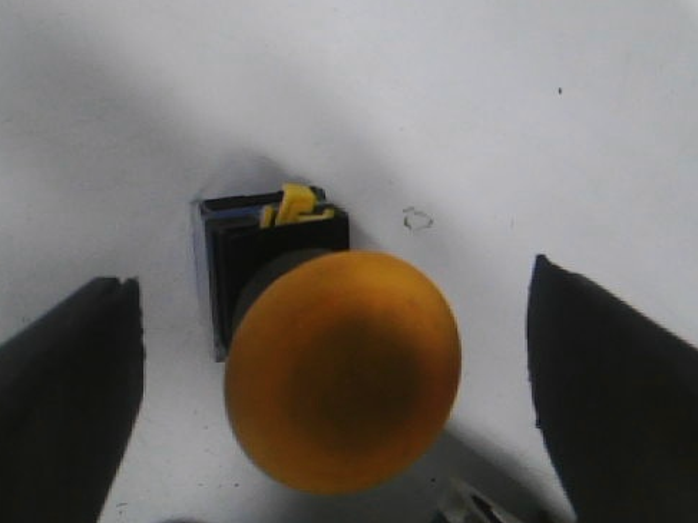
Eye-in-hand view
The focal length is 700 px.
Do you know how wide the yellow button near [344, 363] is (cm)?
3.7 cm

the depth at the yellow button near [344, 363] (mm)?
105 mm

